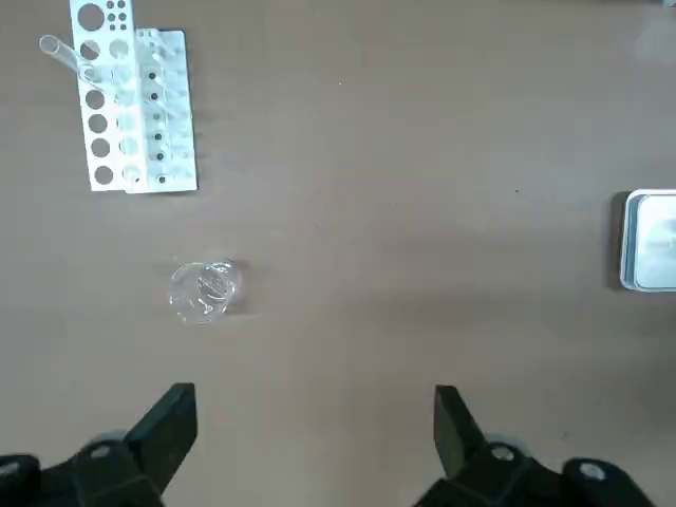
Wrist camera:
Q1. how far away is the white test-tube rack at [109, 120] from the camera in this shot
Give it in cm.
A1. about 48.6 cm

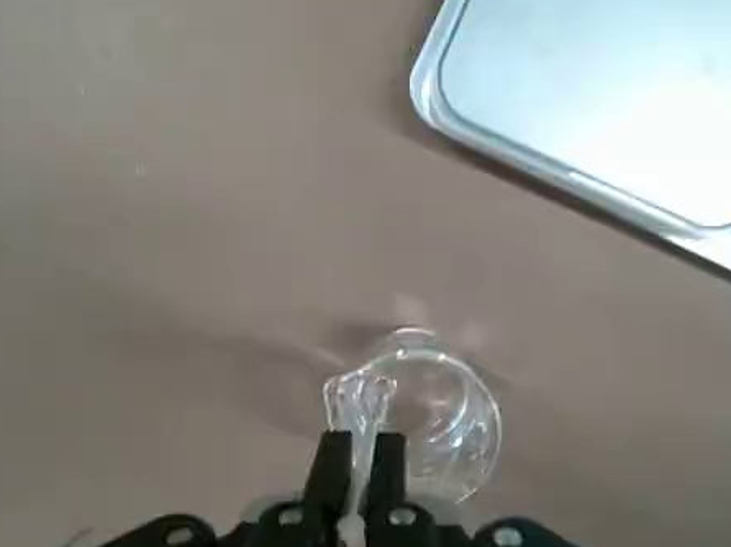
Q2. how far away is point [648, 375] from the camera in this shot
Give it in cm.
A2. about 28.5 cm

